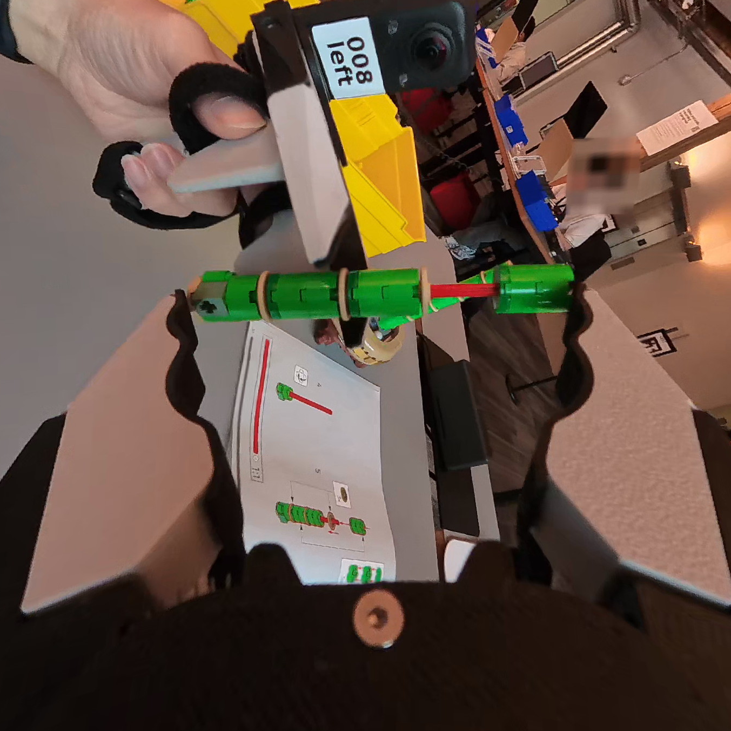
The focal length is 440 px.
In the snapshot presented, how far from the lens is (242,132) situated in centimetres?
14.8

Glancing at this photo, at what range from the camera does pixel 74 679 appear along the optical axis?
0.170 ft

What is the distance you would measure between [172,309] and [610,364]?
0.106 meters

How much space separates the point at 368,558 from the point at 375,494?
0.206ft

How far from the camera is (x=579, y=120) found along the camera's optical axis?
208.4 centimetres

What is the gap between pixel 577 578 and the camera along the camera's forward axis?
69mm

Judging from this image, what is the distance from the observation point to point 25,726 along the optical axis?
52mm

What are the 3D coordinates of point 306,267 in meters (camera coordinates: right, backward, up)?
(-0.024, -0.180, 0.043)

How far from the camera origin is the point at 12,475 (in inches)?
3.03

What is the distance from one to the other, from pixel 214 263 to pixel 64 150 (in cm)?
11.6

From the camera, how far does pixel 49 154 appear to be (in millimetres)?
261

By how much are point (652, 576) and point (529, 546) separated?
0.592 meters

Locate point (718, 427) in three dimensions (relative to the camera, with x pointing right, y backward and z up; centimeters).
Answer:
(6.5, -7.8, -1.1)

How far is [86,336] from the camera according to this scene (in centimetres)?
25.2

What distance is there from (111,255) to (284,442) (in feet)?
0.581

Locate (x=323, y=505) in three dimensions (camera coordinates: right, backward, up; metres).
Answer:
(-0.030, -0.350, -0.103)

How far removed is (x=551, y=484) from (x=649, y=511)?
1.4cm

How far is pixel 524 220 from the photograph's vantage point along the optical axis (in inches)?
81.13
